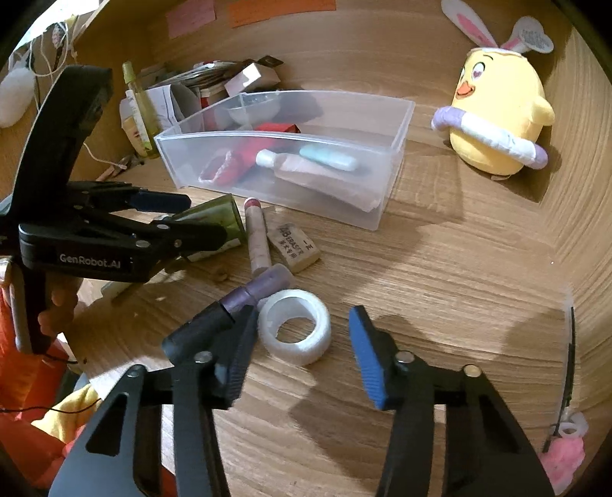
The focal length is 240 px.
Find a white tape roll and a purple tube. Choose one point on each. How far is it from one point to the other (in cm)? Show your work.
White tape roll: at (287, 304), depth ≈ 12.8 cm
Purple tube: at (277, 278), depth ≈ 14.3 cm
Gap in the image plane ≈ 1.5 cm
Depth gap = 14.3 − 12.8 = 1.5 cm
Straight-line distance = √(gap in the image plane² + depth gap²) = √(1.5² + 1.5²) = 2.1 cm
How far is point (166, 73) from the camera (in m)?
0.381
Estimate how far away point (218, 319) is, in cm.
12.0
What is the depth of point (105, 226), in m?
0.087
